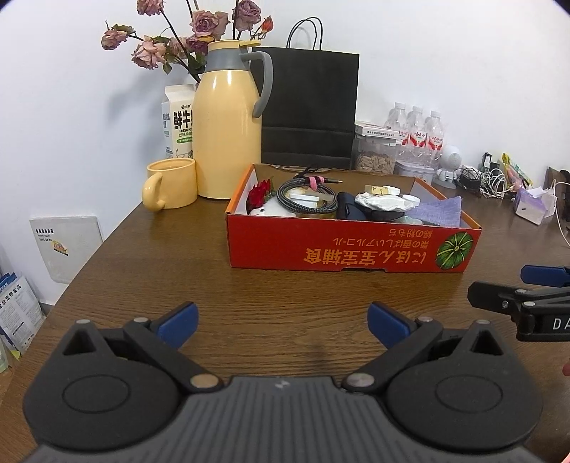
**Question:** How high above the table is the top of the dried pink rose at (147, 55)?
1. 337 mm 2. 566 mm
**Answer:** 1. 337 mm

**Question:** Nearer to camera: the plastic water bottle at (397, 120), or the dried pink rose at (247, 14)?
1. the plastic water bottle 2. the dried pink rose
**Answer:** 2. the dried pink rose

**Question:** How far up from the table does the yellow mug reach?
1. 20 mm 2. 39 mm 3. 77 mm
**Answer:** 3. 77 mm

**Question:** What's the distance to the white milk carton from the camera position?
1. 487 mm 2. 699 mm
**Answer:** 1. 487 mm

